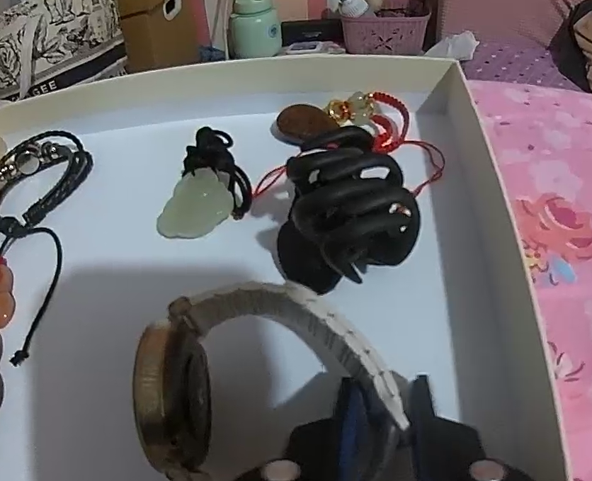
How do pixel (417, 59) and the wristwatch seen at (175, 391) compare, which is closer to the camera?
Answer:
The wristwatch seen at (175, 391)
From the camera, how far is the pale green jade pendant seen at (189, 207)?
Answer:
17.8 centimetres
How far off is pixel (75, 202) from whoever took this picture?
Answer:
20.3 centimetres
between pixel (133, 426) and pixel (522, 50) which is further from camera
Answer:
Pixel (522, 50)
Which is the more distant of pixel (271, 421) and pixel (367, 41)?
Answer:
Pixel (367, 41)
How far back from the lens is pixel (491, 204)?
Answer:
14.0 centimetres
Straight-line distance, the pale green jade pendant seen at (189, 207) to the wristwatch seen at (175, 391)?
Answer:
9.4 centimetres
